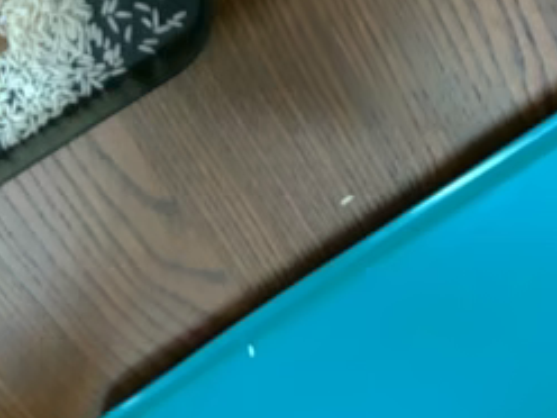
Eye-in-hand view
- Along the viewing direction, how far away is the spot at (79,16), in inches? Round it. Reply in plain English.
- The estimated depth of the spot at (79,16) from the camera is 11 in.
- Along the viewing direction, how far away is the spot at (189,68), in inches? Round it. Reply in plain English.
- The estimated depth of the spot at (189,68) from the camera is 11 in.
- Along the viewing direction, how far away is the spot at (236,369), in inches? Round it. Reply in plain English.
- The estimated depth of the spot at (236,369) from the camera is 13 in.
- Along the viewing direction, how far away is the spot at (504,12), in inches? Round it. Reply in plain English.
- The estimated depth of the spot at (504,12) from the camera is 11 in.
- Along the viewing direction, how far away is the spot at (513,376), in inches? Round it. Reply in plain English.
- The estimated depth of the spot at (513,376) from the camera is 13 in.
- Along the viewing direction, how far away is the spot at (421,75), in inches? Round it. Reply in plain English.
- The estimated depth of the spot at (421,75) from the camera is 11 in.
